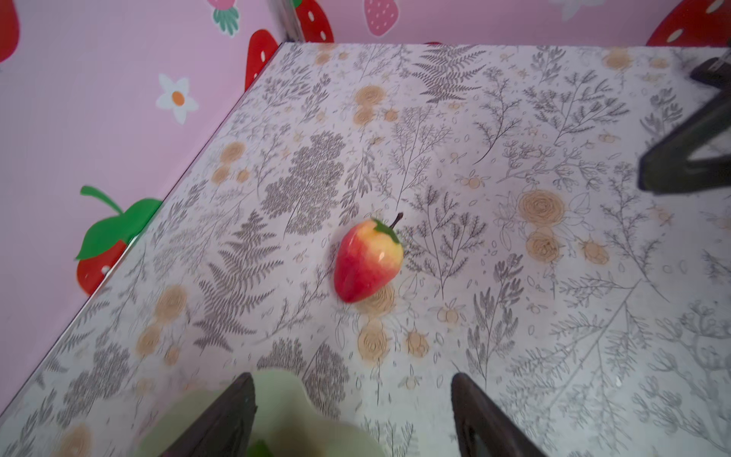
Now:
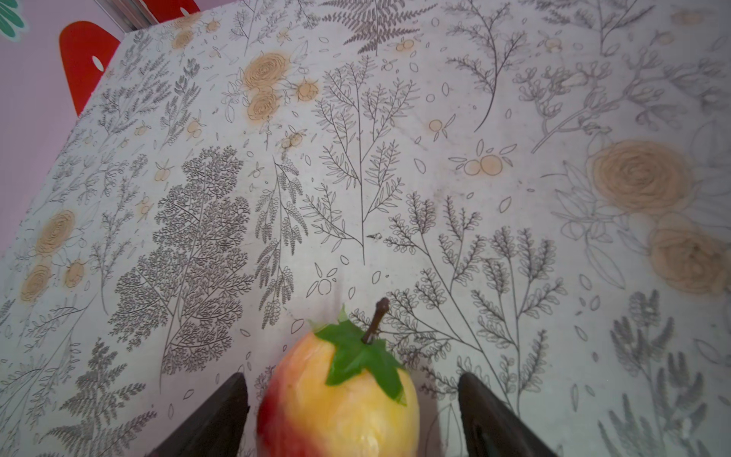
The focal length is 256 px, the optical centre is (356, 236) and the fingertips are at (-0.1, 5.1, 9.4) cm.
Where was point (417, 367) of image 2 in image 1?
[407, 257]
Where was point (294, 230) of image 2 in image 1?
[365, 186]
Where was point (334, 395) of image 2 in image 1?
[374, 234]
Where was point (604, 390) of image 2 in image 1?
[482, 284]
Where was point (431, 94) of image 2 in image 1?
[458, 138]
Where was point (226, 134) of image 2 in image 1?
[339, 126]
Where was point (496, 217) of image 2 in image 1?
[466, 207]
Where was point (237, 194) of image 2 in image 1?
[339, 160]
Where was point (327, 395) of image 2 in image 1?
[372, 233]
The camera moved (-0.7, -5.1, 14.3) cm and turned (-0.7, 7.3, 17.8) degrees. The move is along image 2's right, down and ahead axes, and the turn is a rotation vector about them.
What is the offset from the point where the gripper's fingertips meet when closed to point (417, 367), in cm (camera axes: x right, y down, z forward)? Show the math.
Same point in image 1: (407, 257)
Lens distortion: small
With the camera's turn undone = (407, 257) rotated by (0.7, -7.3, -17.8) degrees = (378, 242)
Disparity in y = 242 − 367 = -125 px
Pixels from centre = 242 − 236 = 6 px
Depth = (focal length × move down − pixels from centre × move ahead) ÷ disparity = (256 × (-5.1) − 6 × 14.3) ÷ (-125) = (-1305.6 − 85.8) ÷ (-125) = -1391.4 ÷ (-125) = 11.1 cm
Right of the camera ≈ 2.7 cm
Down from the camera ≈ 5.3 cm
Offset = (right, down, depth) − fingertips = (2.7, 5.3, 11.1) − (-0.1, 5.1, 9.4) = (2.8, 0.2, 1.7) cm
Between the fingers? maybe
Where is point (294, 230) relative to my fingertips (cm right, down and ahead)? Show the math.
Same point in image 1: (365, 186)
Lens distortion: small, but non-square pixels can throw off triangulation
Depth ≈ 16.0 cm
Right of the camera = (x − centre x) × depth ÷ focal length = (294 − 356) × 16.0 ÷ 256 = -3.9 cm
Down from the camera = (y − centre y) × depth ÷ focal length = (230 − 236) × 16.0 ÷ 256 = -0.4 cm
Offset = (right, down, depth) − fingertips = (-3.9, -0.4, 16.0) − (-0.1, 5.1, 9.4) = (-3.8, -5.5, 6.6) cm
Between the fingers? no
